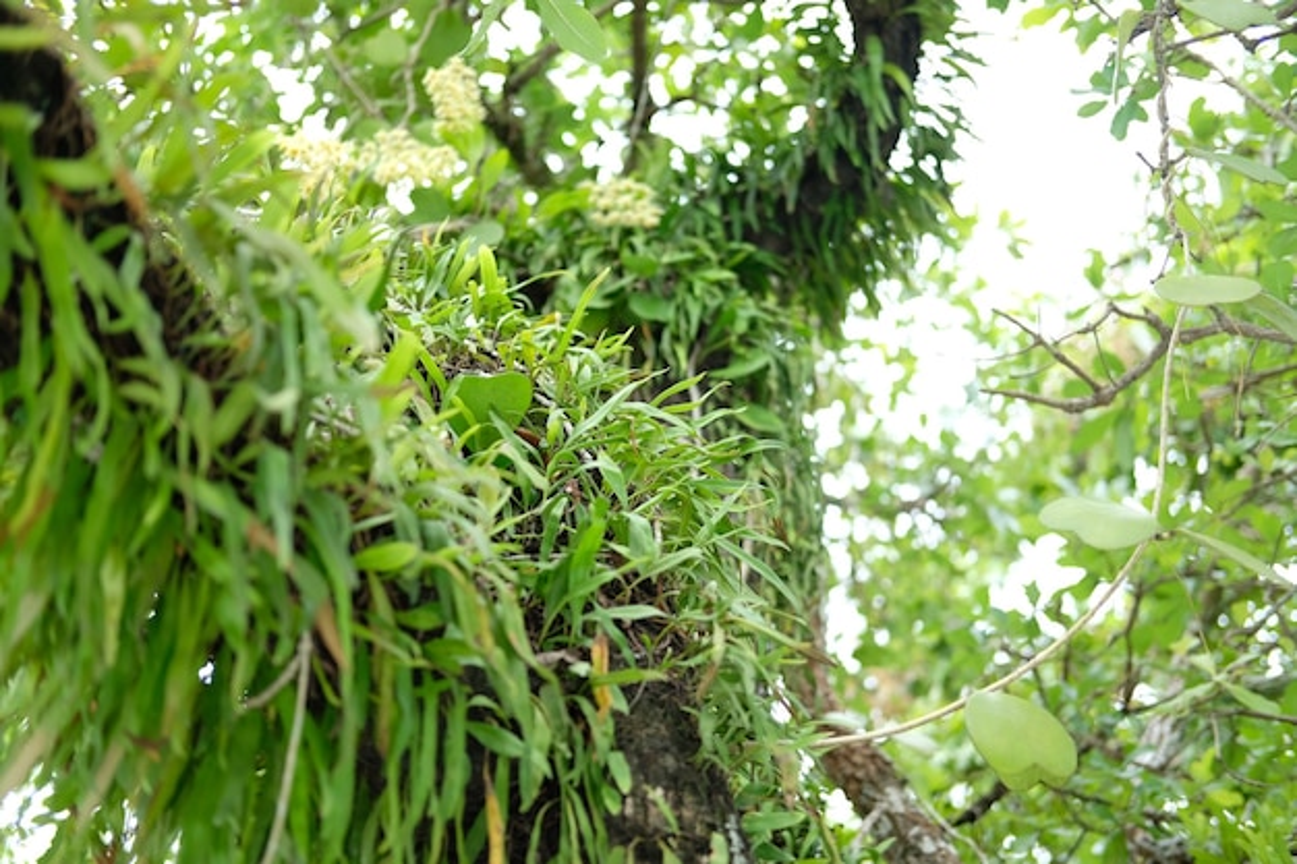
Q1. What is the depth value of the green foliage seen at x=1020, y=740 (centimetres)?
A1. 103.6 centimetres

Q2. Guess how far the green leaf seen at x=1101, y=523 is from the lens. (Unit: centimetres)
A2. 105.1 centimetres

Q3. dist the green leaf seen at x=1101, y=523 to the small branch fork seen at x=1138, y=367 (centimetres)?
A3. 44.3 centimetres

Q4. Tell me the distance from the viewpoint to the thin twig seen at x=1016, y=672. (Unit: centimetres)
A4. 105.5 centimetres

